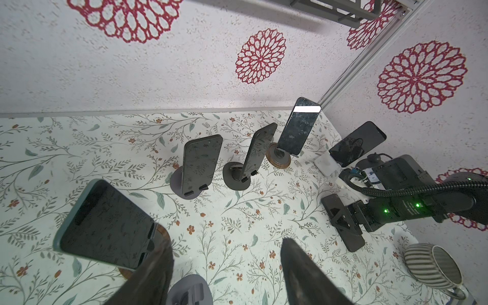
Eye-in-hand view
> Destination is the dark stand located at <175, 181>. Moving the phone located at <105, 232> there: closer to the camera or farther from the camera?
farther
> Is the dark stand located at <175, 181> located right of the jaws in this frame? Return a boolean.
false
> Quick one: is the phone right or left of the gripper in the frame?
left
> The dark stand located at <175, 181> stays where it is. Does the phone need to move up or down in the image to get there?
up
